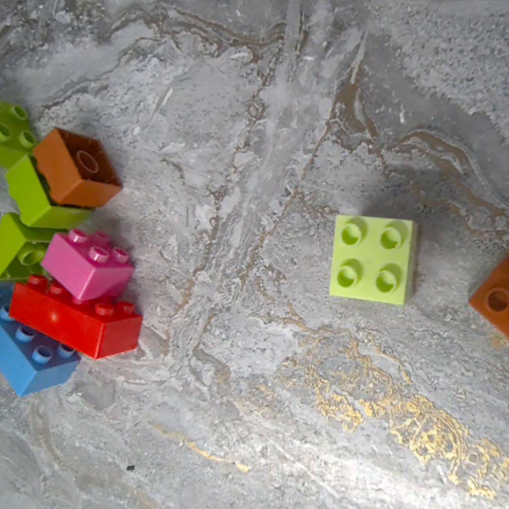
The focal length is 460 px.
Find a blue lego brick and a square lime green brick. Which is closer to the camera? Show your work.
Blue lego brick: pixel (35, 362), depth ≈ 25.6 cm
Square lime green brick: pixel (371, 242), depth ≈ 18.6 cm
Comparison: 18.6 < 25.6
Answer: square lime green brick
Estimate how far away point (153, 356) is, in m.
0.266
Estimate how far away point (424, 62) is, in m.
0.213
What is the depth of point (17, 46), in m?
0.282
